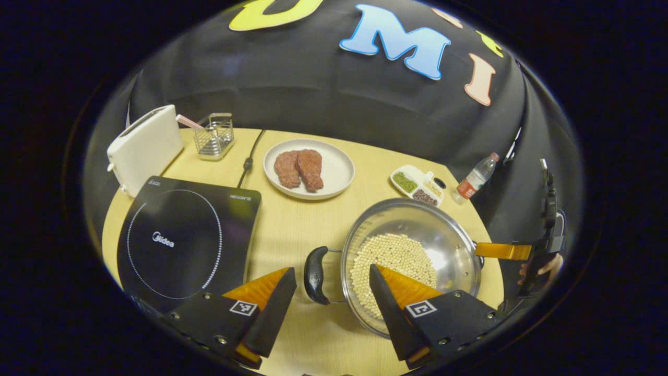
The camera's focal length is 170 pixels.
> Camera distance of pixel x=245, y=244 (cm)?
20 cm
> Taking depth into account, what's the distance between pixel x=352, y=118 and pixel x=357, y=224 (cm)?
45 cm
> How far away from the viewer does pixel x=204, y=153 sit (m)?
0.33 m
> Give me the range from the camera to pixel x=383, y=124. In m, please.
0.54 m
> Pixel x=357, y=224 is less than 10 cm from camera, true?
No
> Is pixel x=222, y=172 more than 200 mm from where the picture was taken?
Yes
